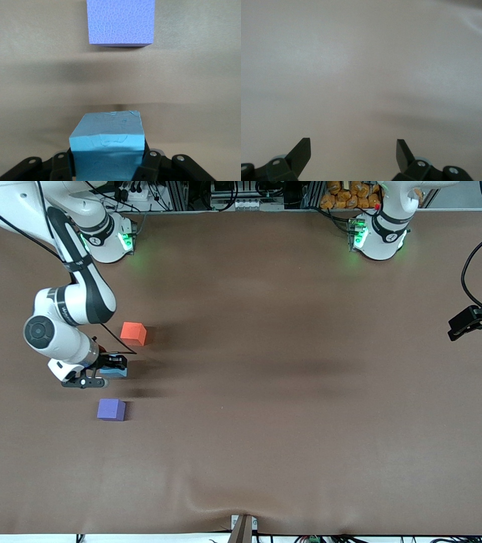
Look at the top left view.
For this image, determine the depth of the purple block @ (120, 23).
Answer: About 12 cm
What distance is the point at (158, 16) from the camera at?
Answer: About 17 cm
Give me the direct distance from the purple block @ (120, 23) to the blue block @ (107, 143).
Answer: About 10 cm
If you stretched a string from the point at (89, 164) straight to the point at (144, 78), how long would it be?
Answer: About 12 cm
camera to the blue block @ (107, 143) longer than camera to the point at (79, 72)?
Answer: No
